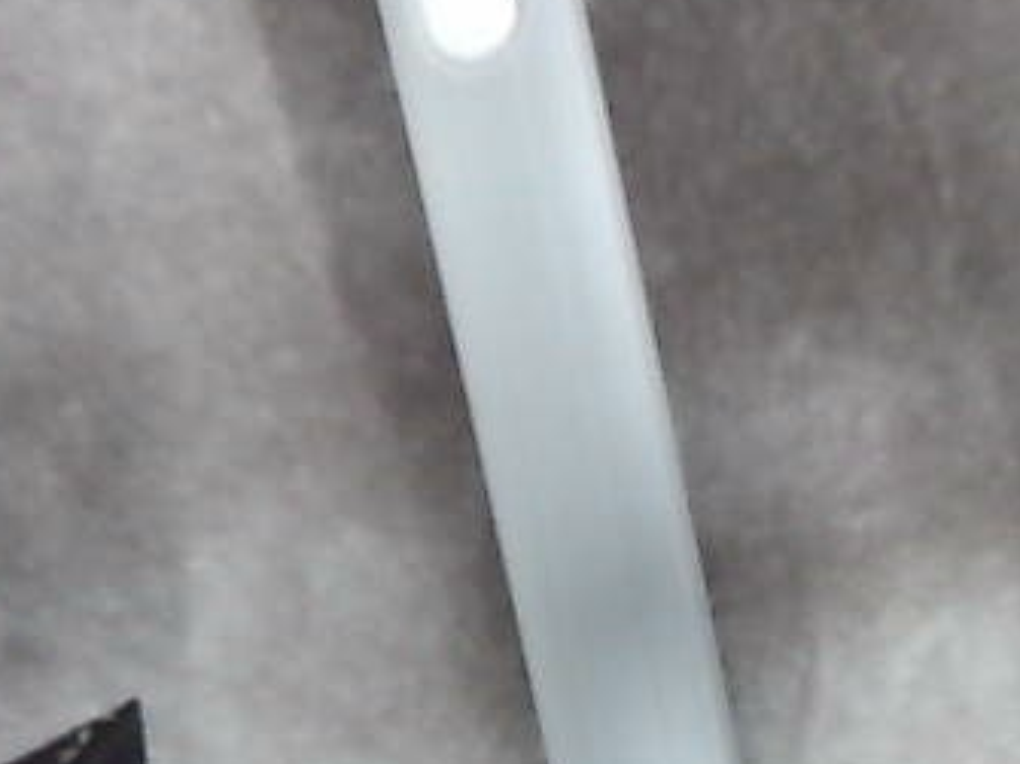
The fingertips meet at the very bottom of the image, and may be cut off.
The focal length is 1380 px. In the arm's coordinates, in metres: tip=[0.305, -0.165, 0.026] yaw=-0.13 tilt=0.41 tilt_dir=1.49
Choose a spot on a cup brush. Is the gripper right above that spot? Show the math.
Cup brush: at (570, 497)
Spot straight below the gripper: (616, 742)
Error right in the image: about -0.004 m
Error up in the image: about 0.024 m
Image right, in the arm's axes = (cos(yaw), sin(yaw)) = (cos(-0.13), sin(-0.13)) = (0.992, -0.130)
Image up, in the arm's axes = (-sin(yaw), cos(yaw)) = (0.130, 0.992)
Move = error right * image right + error up * image up = -0.004 * (0.992, -0.130) + 0.024 * (0.130, 0.992) = (-0.001, 0.024) m
Goal = tip + move = (0.305, -0.165) + (-0.001, 0.024) = (0.304, -0.141) m
Distance to move = sqrt((-0.001)^2 + 0.024^2) = 0.024 m
Lined up (within 0.02 m)? 0.024 >= 0.02, so no
